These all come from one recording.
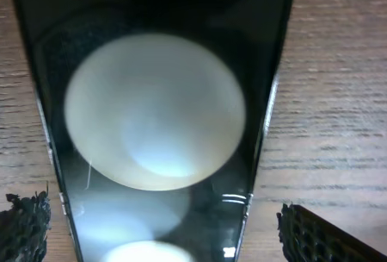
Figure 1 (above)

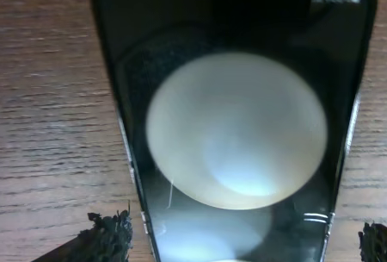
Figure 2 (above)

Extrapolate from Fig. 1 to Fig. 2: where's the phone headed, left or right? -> Right
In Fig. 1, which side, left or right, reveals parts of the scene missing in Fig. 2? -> Right
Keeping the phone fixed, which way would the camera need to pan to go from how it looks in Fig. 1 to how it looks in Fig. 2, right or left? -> Left
